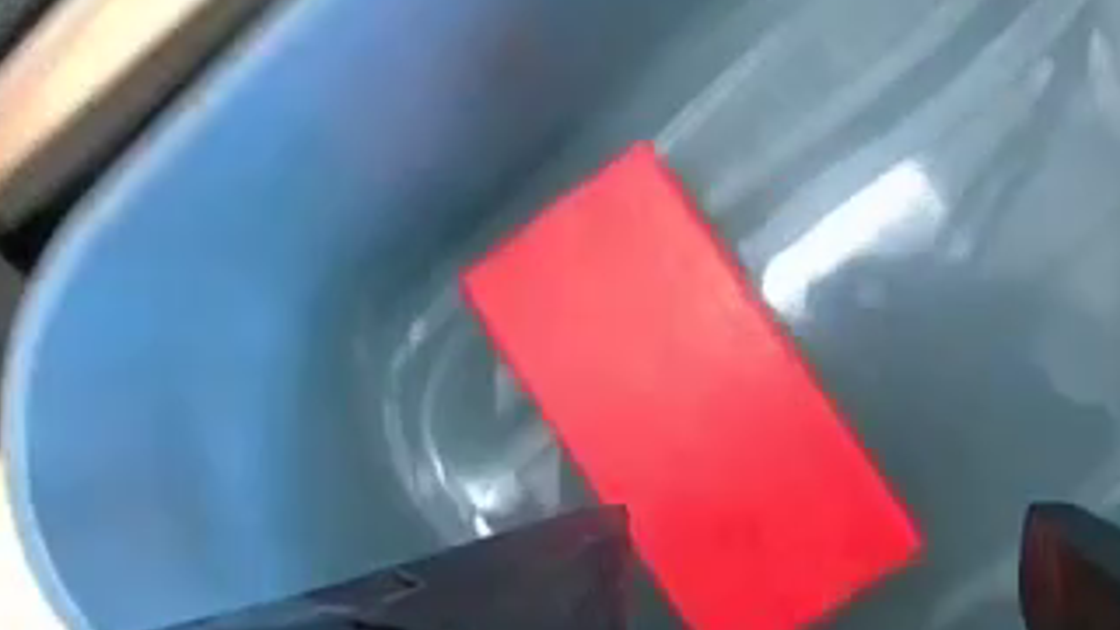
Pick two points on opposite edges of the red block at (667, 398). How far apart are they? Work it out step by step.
Real size ≈ 5.8 cm
Edges: (543, 211), (818, 625)
Size in pixels = sqrt((818 - 543)^2 + (625 - 211)^2) = 497 px
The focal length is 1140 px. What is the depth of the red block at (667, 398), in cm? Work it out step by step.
Depth = focal length * real size / size in pixels = 1140 * 5.8 / 497 = 13.3 cm
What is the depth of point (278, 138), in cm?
11.0
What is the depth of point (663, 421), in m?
0.13
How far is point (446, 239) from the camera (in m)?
0.15
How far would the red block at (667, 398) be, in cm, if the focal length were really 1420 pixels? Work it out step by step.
Depth = focal length * real size / size in pixels = 1420 * 5.8 / 497 = 16.6 cm
